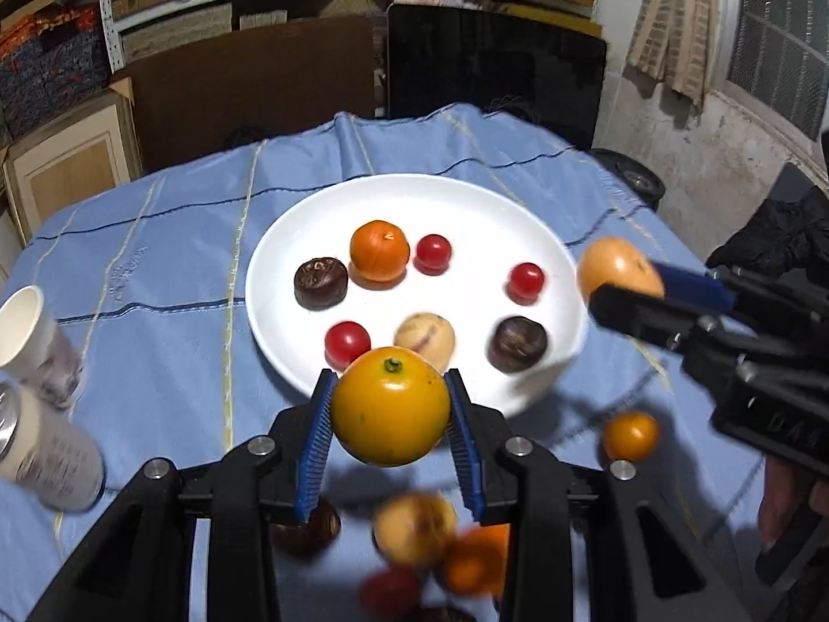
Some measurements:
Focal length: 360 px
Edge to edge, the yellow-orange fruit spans 0.035 meters.
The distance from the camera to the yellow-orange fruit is 0.090 meters.
